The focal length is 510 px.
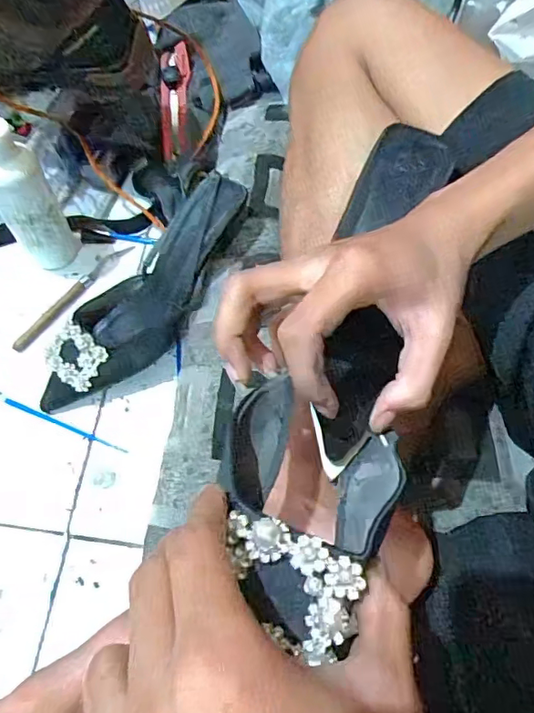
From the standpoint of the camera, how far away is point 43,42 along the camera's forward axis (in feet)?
1.336

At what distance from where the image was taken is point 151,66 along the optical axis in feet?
1.494

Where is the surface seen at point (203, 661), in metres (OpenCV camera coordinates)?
(-0.016, 0.075, 0.126)

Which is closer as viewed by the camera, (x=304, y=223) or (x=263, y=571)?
(x=263, y=571)

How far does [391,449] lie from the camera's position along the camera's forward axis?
261 mm

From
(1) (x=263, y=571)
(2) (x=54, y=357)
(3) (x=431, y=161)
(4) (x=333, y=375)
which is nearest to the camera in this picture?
(1) (x=263, y=571)

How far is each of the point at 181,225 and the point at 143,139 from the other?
0.135m

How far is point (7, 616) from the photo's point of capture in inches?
15.69

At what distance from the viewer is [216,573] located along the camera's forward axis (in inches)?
5.98

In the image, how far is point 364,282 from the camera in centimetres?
23.7

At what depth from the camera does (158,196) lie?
54.9 centimetres

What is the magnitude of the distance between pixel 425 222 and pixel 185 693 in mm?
240

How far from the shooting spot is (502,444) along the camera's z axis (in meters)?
0.399

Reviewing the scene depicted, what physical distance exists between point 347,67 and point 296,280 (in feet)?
0.842

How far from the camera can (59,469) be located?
445 mm

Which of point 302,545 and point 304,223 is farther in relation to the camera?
point 304,223

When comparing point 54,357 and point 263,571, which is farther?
point 54,357

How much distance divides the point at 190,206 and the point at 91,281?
0.130 metres

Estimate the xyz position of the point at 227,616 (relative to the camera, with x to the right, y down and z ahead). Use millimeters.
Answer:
(-11, 70, 137)

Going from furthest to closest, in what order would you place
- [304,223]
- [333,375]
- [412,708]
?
[304,223], [333,375], [412,708]

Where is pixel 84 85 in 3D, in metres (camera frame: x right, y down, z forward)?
(-0.159, -0.236, 0.447)

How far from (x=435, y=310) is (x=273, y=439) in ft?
0.338

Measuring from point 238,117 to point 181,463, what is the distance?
0.357m
